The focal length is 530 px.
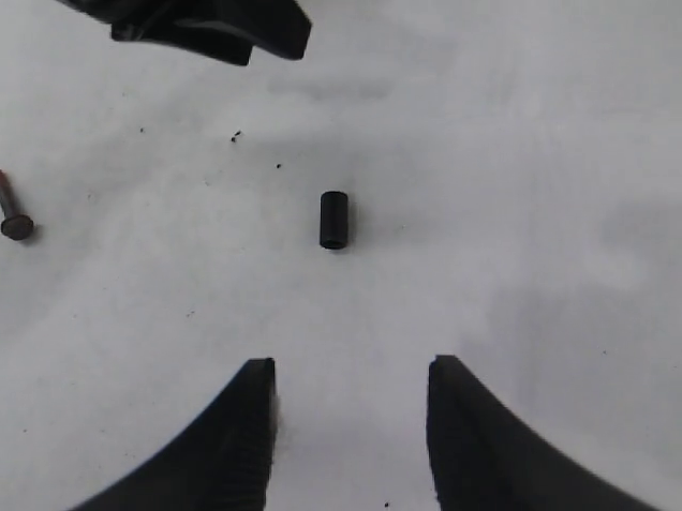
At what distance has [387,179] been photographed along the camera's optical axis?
1.103 ft

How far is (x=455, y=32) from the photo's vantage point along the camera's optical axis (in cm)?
36.2

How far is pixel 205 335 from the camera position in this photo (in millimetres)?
328

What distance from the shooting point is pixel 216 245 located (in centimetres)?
34.7

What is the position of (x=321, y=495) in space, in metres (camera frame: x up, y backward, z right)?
(-0.126, -0.285, -0.010)

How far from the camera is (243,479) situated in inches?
2.85

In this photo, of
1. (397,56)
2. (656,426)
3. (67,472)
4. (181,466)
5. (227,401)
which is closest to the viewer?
(181,466)

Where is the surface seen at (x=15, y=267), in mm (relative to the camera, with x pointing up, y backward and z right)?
(-8, -376, -230)

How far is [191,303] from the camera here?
1.107 ft

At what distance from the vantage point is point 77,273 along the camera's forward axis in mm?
363

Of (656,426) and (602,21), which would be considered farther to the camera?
(602,21)

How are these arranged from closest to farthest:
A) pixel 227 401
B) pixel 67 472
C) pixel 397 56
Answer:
pixel 227 401
pixel 67 472
pixel 397 56

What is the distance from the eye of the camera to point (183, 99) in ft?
1.292

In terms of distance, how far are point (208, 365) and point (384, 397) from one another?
0.108 meters

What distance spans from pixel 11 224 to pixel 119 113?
0.111m

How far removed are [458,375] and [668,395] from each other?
0.735 feet

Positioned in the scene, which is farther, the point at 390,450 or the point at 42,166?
the point at 42,166

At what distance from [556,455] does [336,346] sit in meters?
0.239

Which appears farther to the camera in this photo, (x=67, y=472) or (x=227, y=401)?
(x=67, y=472)

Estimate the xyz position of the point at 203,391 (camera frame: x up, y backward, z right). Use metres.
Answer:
(-0.080, -0.317, -0.082)

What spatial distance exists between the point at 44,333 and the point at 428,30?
33.4 centimetres

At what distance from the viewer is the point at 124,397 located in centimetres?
32.7

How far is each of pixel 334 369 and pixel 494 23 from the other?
25.8cm
